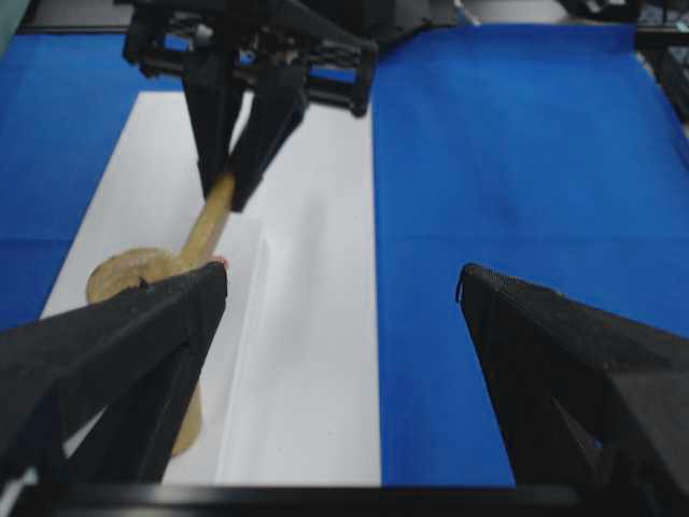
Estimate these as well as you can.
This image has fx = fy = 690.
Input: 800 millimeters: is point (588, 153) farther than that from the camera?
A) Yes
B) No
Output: B
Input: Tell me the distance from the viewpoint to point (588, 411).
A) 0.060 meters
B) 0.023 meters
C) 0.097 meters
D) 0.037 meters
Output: C
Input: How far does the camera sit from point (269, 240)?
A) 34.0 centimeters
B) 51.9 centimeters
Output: B
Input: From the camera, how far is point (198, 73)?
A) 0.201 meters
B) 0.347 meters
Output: B
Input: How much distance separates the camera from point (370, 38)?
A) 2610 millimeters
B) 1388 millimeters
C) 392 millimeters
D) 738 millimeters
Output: D
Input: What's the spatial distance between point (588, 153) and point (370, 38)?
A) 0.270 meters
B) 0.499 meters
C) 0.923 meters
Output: A
